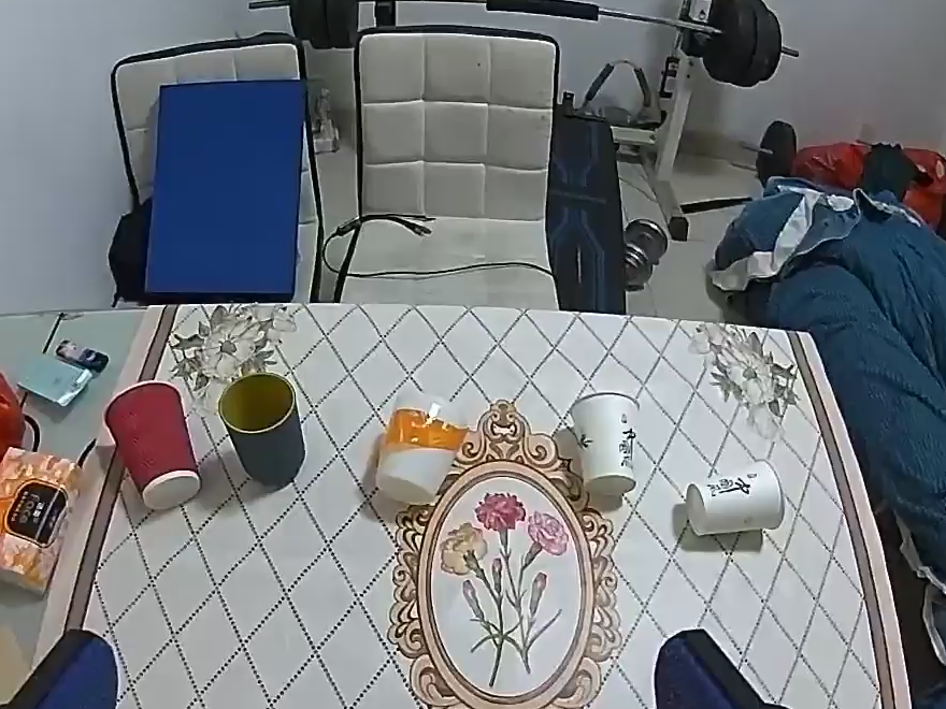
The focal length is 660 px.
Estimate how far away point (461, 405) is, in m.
0.730
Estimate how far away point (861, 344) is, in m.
1.301
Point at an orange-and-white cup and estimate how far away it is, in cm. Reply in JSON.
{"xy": [428, 431], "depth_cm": 62.8}
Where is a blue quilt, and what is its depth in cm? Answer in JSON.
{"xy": [870, 261], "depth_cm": 139.2}
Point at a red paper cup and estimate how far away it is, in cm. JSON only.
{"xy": [147, 416], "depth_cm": 64.0}
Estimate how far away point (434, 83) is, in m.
1.189
